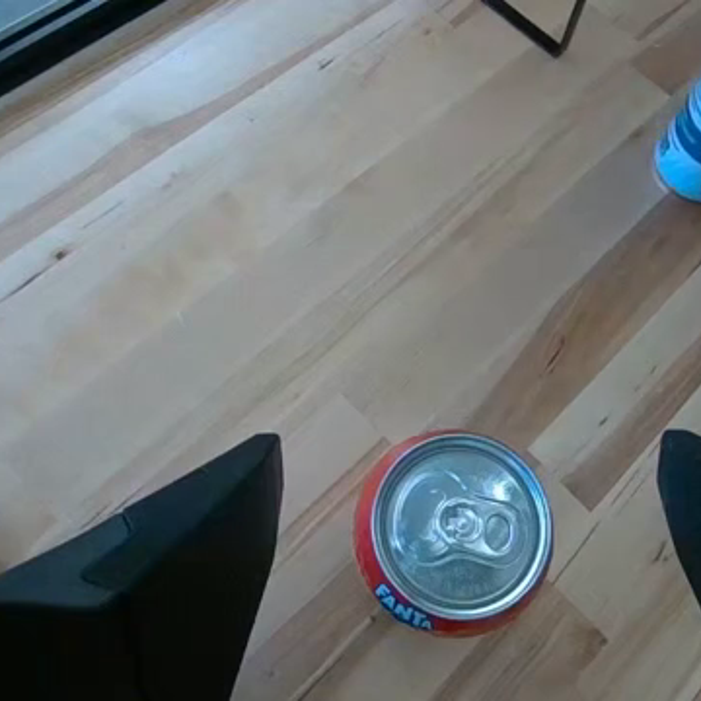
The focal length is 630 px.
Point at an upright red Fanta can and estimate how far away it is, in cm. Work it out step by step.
Position in the image: (452, 530)
Edge pixels: (454, 431), (454, 635)
Apparent size = 635 − 431 = 204 px
True size ≈ 6.0 cm
Distance from the camera = focal length × true size / apparent size = 630 × 6.0 / 204 = 18.5 cm
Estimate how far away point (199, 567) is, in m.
0.076
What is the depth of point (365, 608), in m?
0.290
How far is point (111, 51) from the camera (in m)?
0.388
